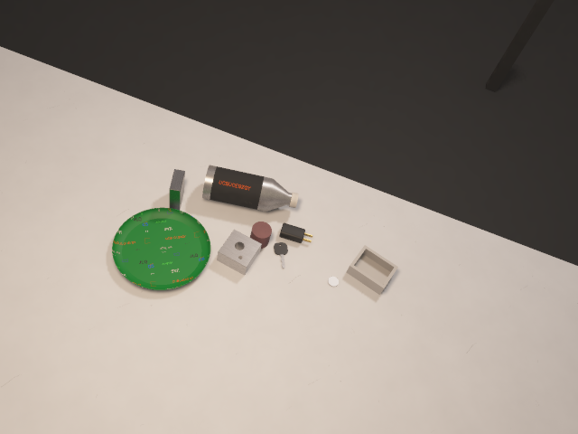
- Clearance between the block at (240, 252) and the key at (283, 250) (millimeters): 28
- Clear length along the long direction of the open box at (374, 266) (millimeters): 65
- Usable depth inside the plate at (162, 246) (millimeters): 12
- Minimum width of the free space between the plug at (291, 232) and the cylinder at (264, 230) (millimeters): 21
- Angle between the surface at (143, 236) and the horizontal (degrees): 0
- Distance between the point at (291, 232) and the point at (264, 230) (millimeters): 60
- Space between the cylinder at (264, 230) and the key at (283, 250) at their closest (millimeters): 11
